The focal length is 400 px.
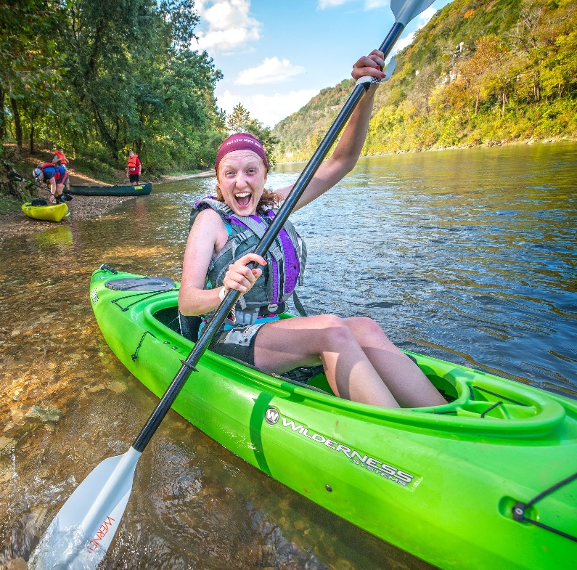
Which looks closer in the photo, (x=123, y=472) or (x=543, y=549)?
(x=543, y=549)

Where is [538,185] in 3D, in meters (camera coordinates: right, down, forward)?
(7.10, -2.83, 11.25)

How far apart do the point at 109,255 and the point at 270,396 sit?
240 inches

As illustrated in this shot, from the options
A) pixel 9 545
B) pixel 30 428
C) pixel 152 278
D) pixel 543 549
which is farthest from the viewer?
pixel 152 278

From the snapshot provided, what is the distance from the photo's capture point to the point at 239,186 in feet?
7.15

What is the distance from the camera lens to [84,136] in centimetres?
2039

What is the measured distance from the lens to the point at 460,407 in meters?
1.87

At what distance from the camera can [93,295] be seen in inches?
160

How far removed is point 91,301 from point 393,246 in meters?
4.87

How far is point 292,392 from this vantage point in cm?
204

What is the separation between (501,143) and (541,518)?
48.2 m

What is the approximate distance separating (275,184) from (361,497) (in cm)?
2356

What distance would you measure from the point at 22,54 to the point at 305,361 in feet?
25.8

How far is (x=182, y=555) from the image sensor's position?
177 centimetres

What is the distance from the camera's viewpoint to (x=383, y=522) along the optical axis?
1.61m

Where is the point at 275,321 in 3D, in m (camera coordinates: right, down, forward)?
(-0.07, 0.21, 2.26)

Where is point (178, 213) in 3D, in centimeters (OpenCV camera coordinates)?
(-324, -212, 1169)

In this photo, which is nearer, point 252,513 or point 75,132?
point 252,513

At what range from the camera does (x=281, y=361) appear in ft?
7.16

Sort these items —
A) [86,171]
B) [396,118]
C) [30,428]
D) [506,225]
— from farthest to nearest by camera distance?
[396,118], [86,171], [506,225], [30,428]

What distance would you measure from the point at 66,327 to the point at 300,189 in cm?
326

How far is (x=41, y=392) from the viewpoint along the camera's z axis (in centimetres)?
301

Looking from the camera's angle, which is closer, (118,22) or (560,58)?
(118,22)
